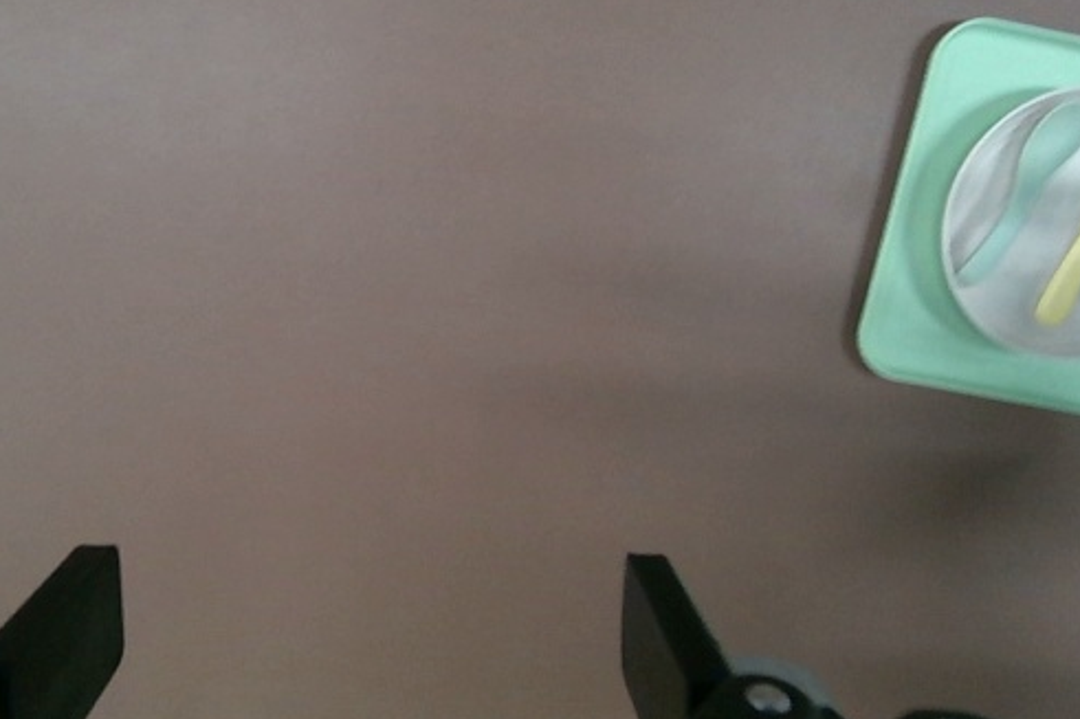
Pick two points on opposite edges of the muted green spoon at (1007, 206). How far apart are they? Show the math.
True size ≈ 13.9 cm
Edges: (959, 277), (1079, 104)
Size in the image = sqrt((1079 - 959)^2 + (277 - 104)^2) = 211 px
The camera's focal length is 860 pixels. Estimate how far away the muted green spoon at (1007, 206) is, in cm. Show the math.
Depth = focal length * true size / size in the image = 860 * 13.9 / 211 = 56.7 cm
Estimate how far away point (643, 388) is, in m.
0.628
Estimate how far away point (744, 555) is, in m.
0.644
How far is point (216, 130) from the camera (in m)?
0.601
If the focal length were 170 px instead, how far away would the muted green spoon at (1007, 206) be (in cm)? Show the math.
Depth = focal length * true size / size in the image = 170 * 13.9 / 211 = 11.2 cm
